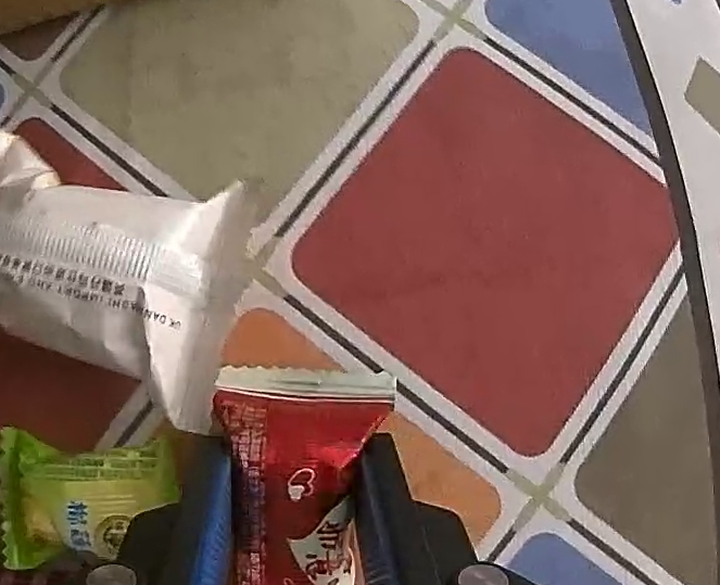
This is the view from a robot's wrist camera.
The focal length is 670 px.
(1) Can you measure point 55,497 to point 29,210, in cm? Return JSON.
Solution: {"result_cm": 5.6}
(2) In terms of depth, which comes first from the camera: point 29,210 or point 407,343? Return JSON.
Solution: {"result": "point 29,210"}
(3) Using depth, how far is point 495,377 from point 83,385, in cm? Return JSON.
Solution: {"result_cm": 8.8}
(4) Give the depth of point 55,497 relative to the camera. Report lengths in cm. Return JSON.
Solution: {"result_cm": 11.7}
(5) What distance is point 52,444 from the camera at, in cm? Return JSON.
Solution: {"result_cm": 13.4}
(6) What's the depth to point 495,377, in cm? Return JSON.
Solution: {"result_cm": 13.6}
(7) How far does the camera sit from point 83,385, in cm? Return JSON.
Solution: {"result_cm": 13.6}
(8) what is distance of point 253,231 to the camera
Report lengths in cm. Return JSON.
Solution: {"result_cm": 14.1}
